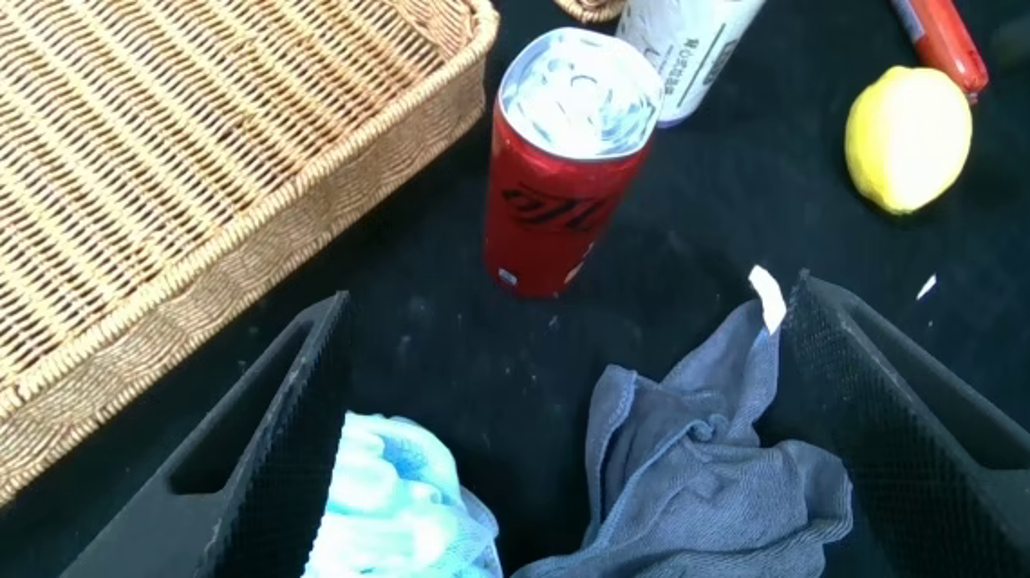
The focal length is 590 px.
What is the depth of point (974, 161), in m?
0.387
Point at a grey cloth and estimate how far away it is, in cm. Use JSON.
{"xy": [720, 512], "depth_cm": 26.0}
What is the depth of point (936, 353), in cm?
34.9
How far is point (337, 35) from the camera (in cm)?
34.6
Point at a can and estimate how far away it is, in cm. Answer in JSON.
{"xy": [579, 98], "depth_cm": 19.3}
